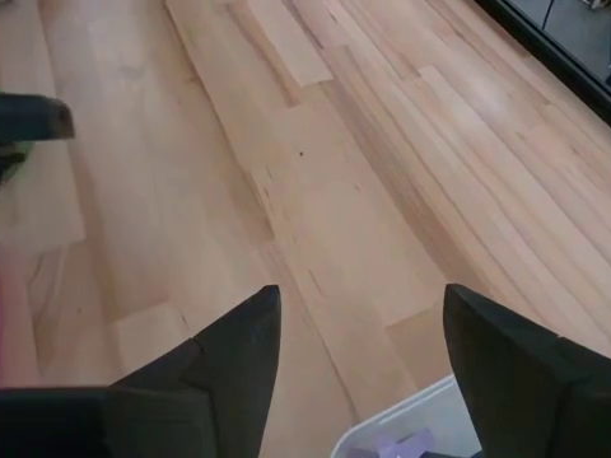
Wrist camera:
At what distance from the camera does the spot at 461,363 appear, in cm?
9.3 cm.
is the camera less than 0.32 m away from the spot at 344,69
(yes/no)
No.
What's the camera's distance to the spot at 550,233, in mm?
357 mm.
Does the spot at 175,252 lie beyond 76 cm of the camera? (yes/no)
No.
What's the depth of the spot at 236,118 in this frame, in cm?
41.6 cm.
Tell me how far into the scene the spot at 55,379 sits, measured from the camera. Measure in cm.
28.3 cm.
